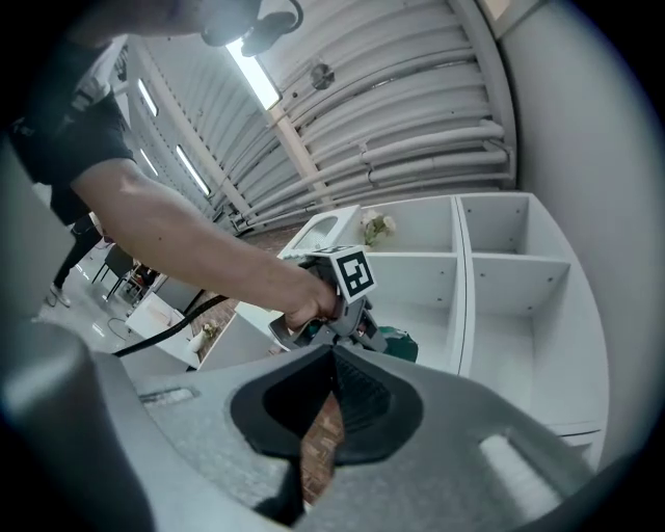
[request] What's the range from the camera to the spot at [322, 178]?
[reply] 139.7cm
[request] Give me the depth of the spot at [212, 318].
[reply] 133.9cm
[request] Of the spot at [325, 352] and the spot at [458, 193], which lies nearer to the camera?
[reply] the spot at [325, 352]
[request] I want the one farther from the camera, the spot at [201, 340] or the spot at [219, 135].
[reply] the spot at [219, 135]
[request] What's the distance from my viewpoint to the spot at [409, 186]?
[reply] 110.3cm
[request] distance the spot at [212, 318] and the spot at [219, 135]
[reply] 300.6cm
